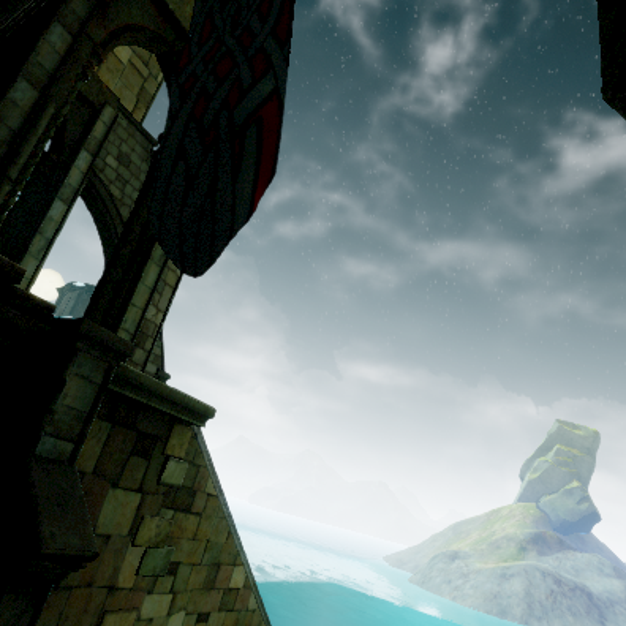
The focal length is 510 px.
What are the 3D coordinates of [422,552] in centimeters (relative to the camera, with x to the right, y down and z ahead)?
(1575, 3428, 7149)

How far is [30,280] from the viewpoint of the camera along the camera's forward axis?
475 inches

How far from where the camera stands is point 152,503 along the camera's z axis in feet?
24.7

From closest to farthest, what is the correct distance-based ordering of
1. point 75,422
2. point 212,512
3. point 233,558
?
point 75,422
point 212,512
point 233,558

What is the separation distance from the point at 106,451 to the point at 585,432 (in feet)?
267

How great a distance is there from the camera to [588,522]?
64.8 m

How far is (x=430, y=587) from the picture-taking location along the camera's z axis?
46102 millimetres

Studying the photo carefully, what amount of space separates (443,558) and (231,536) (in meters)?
47.4

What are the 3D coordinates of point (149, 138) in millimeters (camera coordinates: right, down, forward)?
(-4713, -5040, 14868)

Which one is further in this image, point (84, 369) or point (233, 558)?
point (233, 558)

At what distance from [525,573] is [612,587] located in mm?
8830

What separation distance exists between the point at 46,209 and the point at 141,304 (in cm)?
451

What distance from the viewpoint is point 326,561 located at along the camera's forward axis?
76595mm

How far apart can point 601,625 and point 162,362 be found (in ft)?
139

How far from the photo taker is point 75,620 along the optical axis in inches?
256

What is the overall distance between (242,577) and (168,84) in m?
9.91

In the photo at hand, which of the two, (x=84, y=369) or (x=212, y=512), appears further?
(x=212, y=512)

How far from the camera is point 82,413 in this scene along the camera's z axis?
5.72 meters

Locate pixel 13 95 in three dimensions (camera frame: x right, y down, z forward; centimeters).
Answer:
(-438, -318, 762)

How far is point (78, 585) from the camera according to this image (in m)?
6.51

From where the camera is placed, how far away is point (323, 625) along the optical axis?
4487cm

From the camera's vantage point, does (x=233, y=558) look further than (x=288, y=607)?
No

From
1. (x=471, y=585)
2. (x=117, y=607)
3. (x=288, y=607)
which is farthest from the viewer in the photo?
(x=288, y=607)
